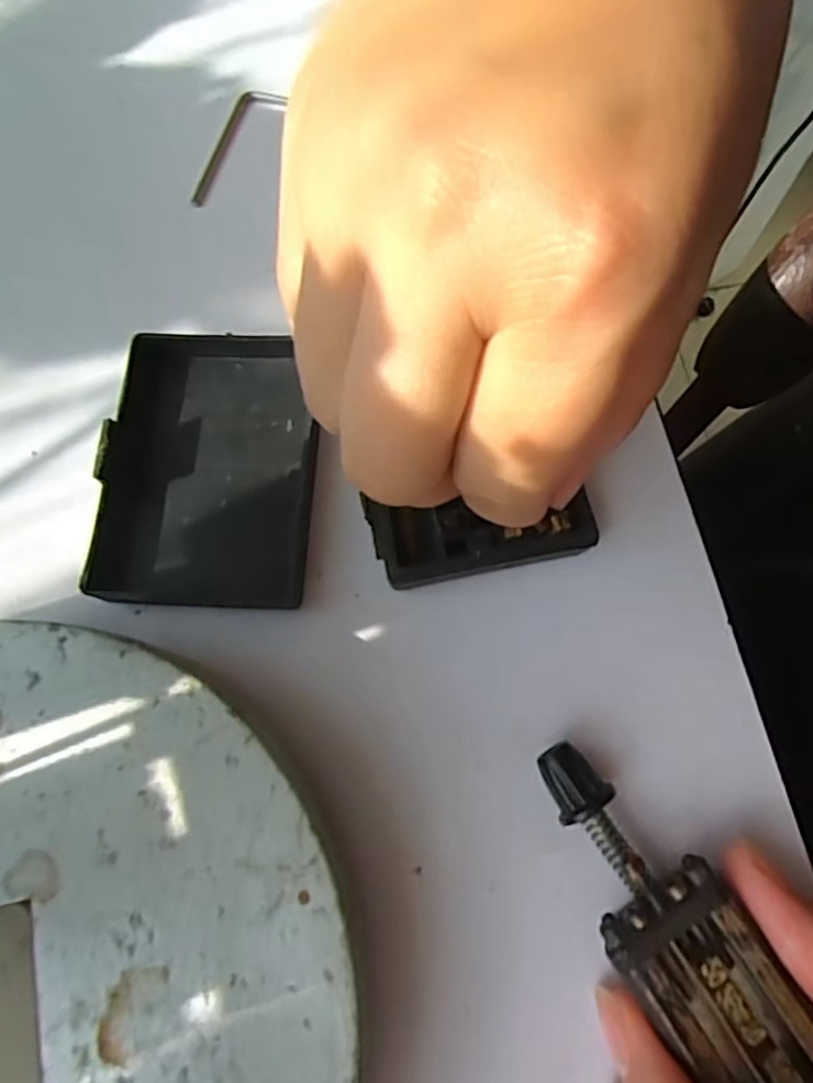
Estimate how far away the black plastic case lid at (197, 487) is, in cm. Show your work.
Edge pixels: (201, 335), (201, 608)
Real size ≈ 7.8 cm
Size in pixels = 608 - 335 = 273 px
Focal length ≈ 640 px
Depth = focal length * real size / size in pixels = 640 * 7.8 / 273 = 18.3 cm
